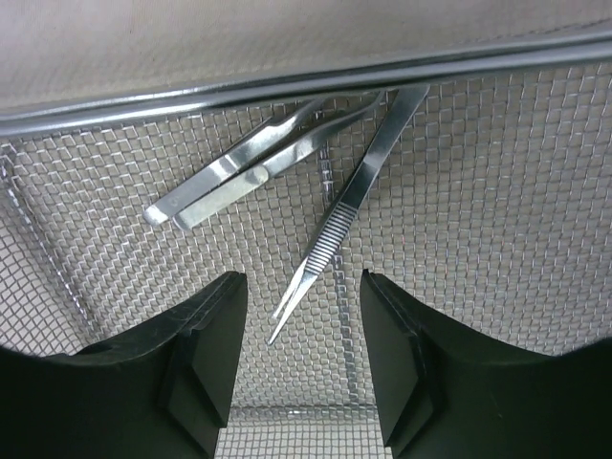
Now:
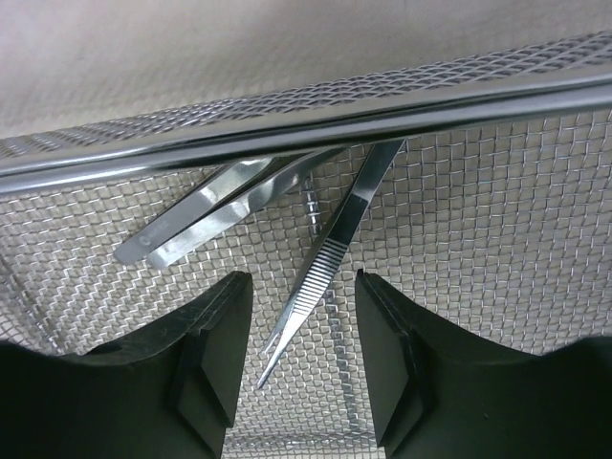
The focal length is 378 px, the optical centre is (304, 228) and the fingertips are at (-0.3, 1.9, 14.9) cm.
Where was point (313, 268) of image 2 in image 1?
[324, 233]
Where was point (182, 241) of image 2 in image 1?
[207, 203]
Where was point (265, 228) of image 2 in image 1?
[283, 194]
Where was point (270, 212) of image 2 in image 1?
[288, 179]
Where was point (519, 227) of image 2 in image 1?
[512, 200]
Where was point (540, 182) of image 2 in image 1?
[531, 158]
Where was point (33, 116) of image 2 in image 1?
[82, 83]
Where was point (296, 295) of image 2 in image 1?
[308, 259]
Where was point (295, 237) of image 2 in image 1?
[309, 204]
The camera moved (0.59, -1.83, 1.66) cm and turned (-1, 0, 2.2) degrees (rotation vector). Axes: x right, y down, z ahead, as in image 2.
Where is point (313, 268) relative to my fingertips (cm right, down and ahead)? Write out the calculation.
Same point in image 1: (324, 233)
Lens distortion: small
Corrected for the turn = (324, 233) rotated by (1, 0, -2.2) degrees = (324, 226)
Parallax in y = 226 − 268 = -42 px
Pixels from centre = 226 − 228 = -2 px
Depth = (focal length × move down − pixels from centre × move ahead) ÷ parallax = (378 × (-1.83) − (-2) × 1.66) ÷ (-42) = (-691.74 − (-3.32)) ÷ (-42) = -688.42 ÷ (-42) = 16.4 cm
Right of the camera = (x − centre x) × depth ÷ focal length = (313 − 304) × 16.4 ÷ 378 = 0.4 cm
Down from the camera = (y − centre y) × depth ÷ focal length = (268 − 228) × 16.4 ÷ 378 = 1.7 cm
Offset = (right, down, depth) − fingertips = (0.4, 1.7, 16.4) − (-0.3, 1.9, 14.9) = (0.7, -0.2, 1.5) cm
Between the fingers? maybe
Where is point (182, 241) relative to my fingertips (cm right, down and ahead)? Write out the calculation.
Same point in image 1: (207, 203)
Lens distortion: small
Corrected for the turn = (207, 203) rotated by (1, 0, -2.2) degrees = (206, 200)
Parallax in y = 200 − 241 = -41 px
Pixels from centre = 200 − 228 = -28 px
Depth = (focal length × move down − pixels from centre × move ahead) ÷ parallax = (378 × (-1.83) − (-28) × 1.66) ÷ (-41) = (-691.74 − (-46.48)) ÷ (-41) = -645.26 ÷ (-41) = 15.7 cm
Right of the camera = (x − centre x) × depth ÷ focal length = (182 − 304) × 15.7 ÷ 378 = -5.1 cm
Down from the camera = (y − centre y) × depth ÷ focal length = (241 − 228) × 15.7 ÷ 378 = 0.5 cm
Offset = (right, down, depth) − fingertips = (-5.1, 0.5, 15.7) − (-0.3, 1.9, 14.9) = (-4.8, -1.4, 0.8) cm
Between the fingers? no
